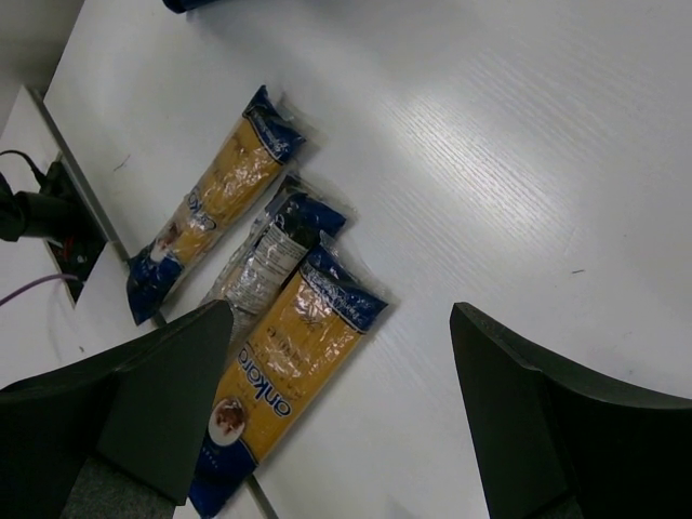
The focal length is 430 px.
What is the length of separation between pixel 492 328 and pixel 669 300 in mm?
199

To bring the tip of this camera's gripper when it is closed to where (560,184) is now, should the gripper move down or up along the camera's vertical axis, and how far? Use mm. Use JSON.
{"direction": "up", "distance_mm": 67}

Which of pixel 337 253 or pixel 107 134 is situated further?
pixel 107 134

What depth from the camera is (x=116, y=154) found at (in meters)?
0.569

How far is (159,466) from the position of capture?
0.098 meters

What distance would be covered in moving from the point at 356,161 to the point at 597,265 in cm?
20.2

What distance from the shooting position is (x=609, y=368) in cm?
26.1

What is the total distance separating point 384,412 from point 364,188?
0.606 feet

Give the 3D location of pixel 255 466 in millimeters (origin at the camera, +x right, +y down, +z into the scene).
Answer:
(-92, 194, 388)

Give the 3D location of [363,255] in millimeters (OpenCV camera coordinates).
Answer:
(7, -1, 358)

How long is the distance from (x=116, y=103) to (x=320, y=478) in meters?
0.541

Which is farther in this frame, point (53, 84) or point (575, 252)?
point (53, 84)

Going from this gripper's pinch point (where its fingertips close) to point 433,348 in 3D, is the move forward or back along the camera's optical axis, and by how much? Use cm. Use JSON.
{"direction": "forward", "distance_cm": 17.3}

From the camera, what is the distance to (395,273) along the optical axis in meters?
0.342

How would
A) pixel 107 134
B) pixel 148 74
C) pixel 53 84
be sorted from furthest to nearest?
1. pixel 53 84
2. pixel 107 134
3. pixel 148 74

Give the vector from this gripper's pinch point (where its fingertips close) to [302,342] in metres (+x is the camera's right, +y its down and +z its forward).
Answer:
(-0.039, 0.053, 0.208)

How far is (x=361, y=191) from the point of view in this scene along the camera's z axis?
1.187ft

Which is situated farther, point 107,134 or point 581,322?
point 107,134

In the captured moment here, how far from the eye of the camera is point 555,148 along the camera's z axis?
0.928 feet

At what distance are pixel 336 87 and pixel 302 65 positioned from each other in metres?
0.050

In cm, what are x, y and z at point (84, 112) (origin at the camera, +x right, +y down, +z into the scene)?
(-40.0, -21.2, 62.0)

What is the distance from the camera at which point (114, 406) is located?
7.9cm

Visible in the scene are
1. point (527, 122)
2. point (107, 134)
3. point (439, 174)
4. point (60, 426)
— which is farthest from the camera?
point (107, 134)

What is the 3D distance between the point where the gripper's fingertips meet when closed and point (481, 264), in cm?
18.4

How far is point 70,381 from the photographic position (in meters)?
0.077

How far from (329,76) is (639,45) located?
0.238 m

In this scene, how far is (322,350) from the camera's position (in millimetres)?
349
